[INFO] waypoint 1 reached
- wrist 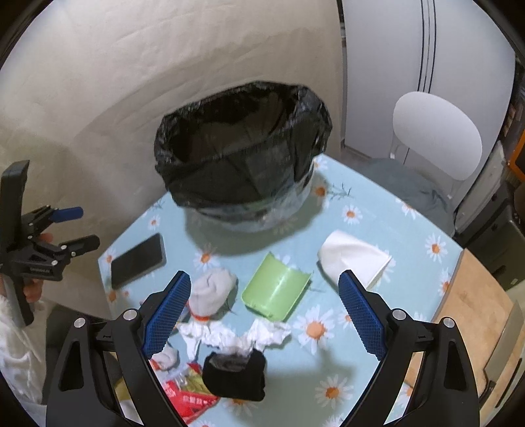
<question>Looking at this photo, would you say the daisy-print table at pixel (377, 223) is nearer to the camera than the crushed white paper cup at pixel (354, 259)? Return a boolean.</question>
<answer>False</answer>
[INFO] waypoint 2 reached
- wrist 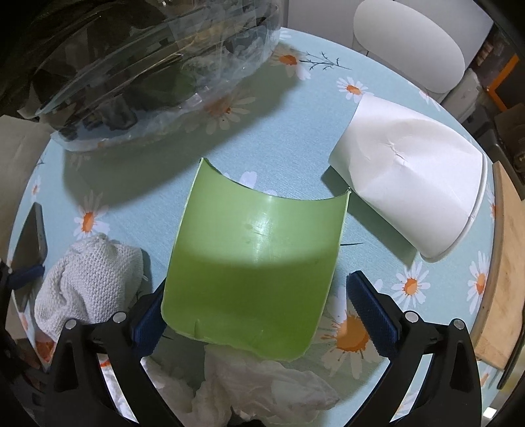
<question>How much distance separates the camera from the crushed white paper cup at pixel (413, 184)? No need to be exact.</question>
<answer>8 cm</answer>
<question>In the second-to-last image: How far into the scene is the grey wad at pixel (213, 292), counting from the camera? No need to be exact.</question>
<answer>25 cm</answer>
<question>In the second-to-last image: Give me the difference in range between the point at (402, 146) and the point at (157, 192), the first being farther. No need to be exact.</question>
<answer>53 cm</answer>
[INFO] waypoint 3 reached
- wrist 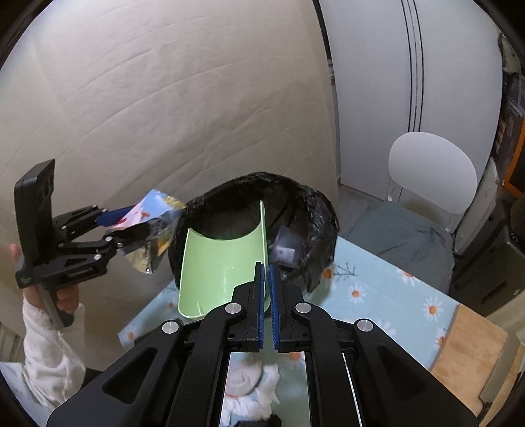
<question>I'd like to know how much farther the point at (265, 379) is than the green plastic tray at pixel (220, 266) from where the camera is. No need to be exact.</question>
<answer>11 cm</answer>
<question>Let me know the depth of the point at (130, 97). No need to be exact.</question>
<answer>29 cm</answer>
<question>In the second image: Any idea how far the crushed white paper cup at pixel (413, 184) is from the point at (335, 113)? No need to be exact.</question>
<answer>9 cm</answer>
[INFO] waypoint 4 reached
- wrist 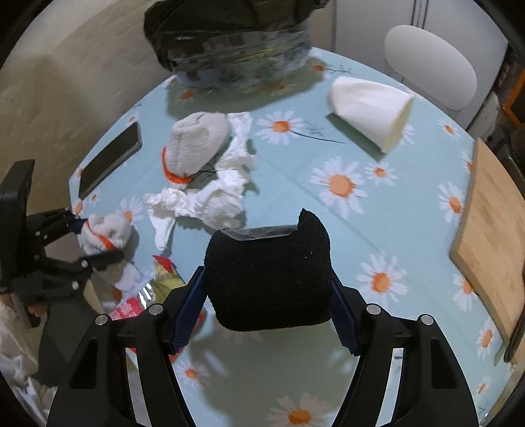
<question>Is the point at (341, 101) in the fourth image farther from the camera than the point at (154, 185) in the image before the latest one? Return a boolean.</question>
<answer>False</answer>
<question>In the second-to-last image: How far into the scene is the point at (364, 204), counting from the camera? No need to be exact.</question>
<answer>137 cm</answer>
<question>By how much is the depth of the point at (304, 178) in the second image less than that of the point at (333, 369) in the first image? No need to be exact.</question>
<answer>8 cm</answer>
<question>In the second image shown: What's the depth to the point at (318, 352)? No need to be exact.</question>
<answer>10 cm</answer>
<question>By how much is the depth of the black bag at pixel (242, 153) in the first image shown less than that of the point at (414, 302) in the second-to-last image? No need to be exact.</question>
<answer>10 cm</answer>
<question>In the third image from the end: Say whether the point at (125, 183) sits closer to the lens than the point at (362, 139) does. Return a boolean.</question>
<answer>False</answer>
